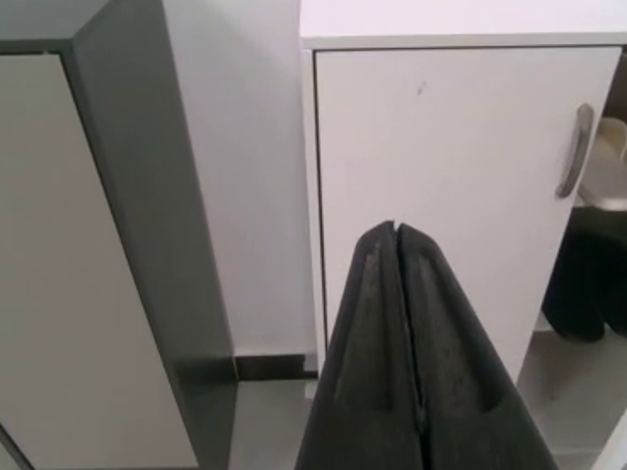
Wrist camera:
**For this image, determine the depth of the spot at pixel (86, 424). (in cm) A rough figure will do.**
80 centimeters

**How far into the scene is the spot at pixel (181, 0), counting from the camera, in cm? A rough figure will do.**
75 centimeters

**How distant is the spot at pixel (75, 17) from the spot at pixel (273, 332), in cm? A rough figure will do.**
71 centimeters

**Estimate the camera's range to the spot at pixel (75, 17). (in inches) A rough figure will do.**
21 inches

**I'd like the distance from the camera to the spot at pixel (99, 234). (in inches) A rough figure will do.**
24 inches

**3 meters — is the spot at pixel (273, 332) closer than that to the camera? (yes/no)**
yes

